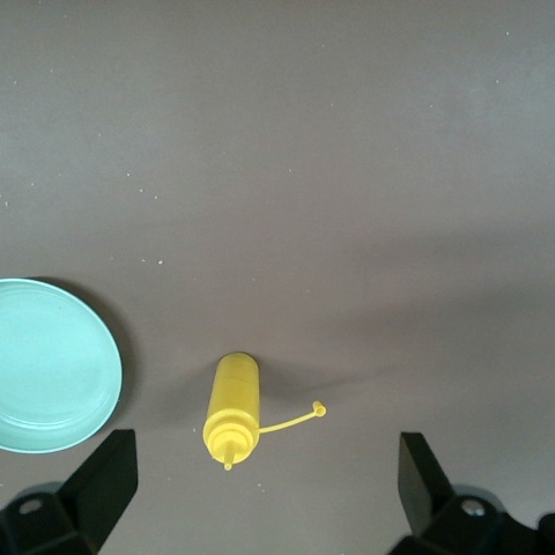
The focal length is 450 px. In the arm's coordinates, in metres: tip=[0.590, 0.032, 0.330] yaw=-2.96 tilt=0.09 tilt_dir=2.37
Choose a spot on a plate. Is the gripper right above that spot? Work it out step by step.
Plate: pixel (26, 364)
Going straight down, the gripper lands at: (273, 277)
Error right in the image ≈ -0.276 m
Error up in the image ≈ -0.094 m
Image right, in the arm's axes = (cos(yaw), sin(yaw)) = (cos(-2.96), sin(-2.96)) = (-0.984, -0.181)
Image up, in the arm's axes = (-sin(yaw), cos(yaw)) = (0.181, -0.984)
Move = error right · image right + error up · image up = -0.276 · (-0.984, -0.181) + (-0.094) · (0.181, -0.984) = (0.255, 0.142) m
New position = tip + move = (0.590, 0.032) + (0.255, 0.142) = (0.845, 0.174) m
Distance to move = √(0.255² + 0.142²) = 0.292 m
Lined up (within 0.02 m)? 0.292 ≥ 0.02, so no
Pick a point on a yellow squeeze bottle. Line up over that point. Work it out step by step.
Yellow squeeze bottle: pixel (231, 433)
Going straight down, the gripper lands at: (273, 277)
Error right in the image ≈ -0.037 m
Error up in the image ≈ -0.102 m
Image right, in the arm's axes = (cos(yaw), sin(yaw)) = (cos(-2.96), sin(-2.96)) = (-0.984, -0.181)
Image up, in the arm's axes = (-sin(yaw), cos(yaw)) = (0.181, -0.984)
Move = error right · image right + error up · image up = -0.037 · (-0.984, -0.181) + (-0.102) · (0.181, -0.984) = (0.018, 0.107) m
New position = tip + move = (0.590, 0.032) + (0.018, 0.107) = (0.608, 0.139) m
Distance to move = √(0.018² + 0.107²) = 0.109 m
Lined up before moving (within 0.02 m)? 0.109 ≥ 0.02, so no
